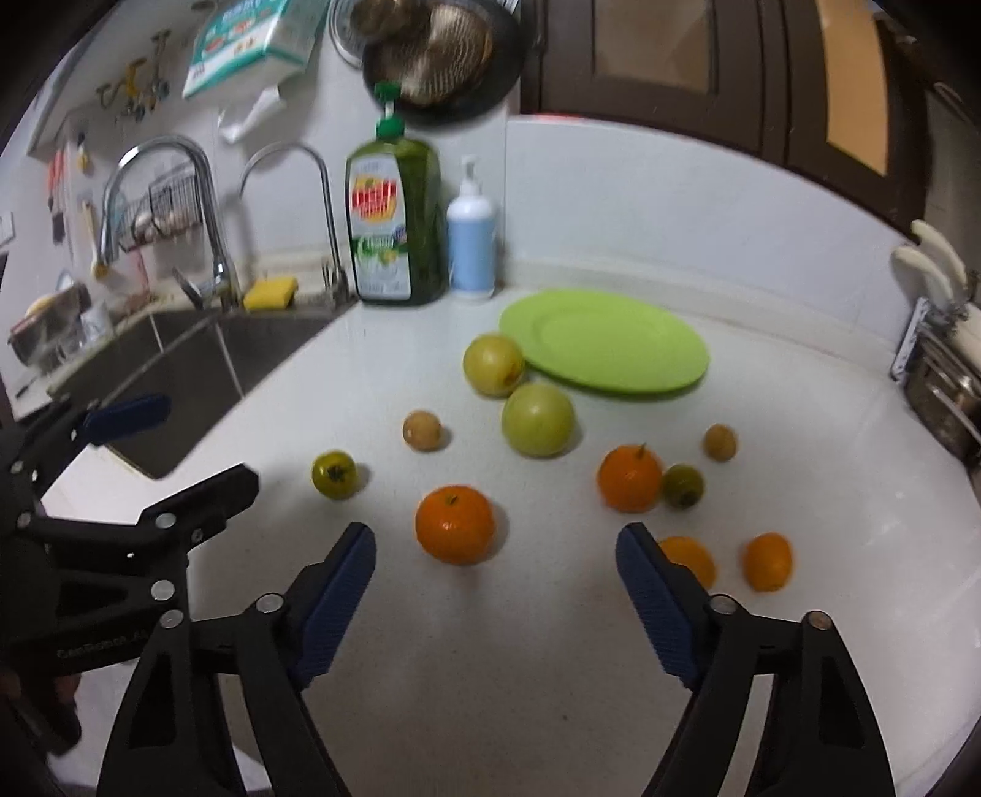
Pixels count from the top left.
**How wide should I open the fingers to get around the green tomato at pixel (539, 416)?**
4.7 centimeters

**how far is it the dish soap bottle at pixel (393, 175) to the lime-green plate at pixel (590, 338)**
28.6 centimeters

